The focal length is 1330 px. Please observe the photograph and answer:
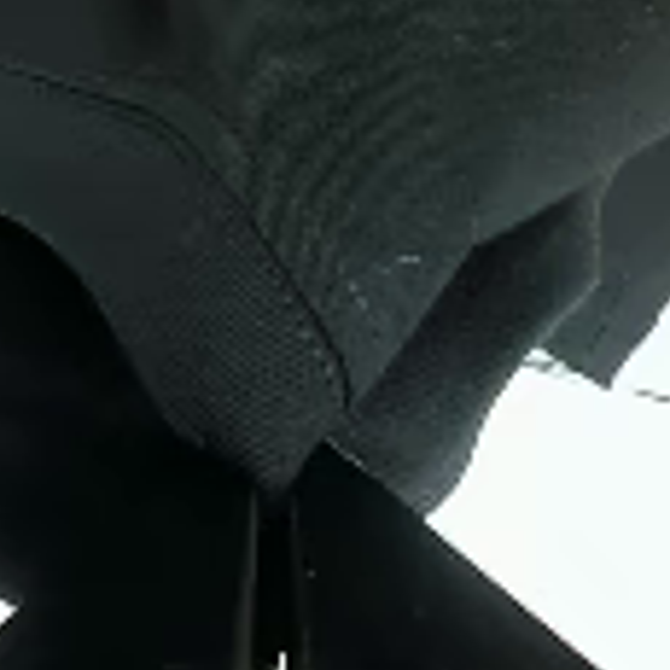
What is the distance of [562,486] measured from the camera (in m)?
0.409

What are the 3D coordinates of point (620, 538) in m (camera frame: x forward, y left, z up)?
(0.416, -0.087, -0.063)

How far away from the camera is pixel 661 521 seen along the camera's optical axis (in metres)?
0.414

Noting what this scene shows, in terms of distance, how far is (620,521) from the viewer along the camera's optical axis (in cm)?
41.4

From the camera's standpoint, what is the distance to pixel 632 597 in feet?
1.388

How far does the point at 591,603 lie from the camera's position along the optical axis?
424mm

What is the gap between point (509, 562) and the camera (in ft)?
1.379

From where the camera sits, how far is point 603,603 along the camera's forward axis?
0.424 meters

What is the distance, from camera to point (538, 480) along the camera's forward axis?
409 millimetres

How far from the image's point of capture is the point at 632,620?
0.426m
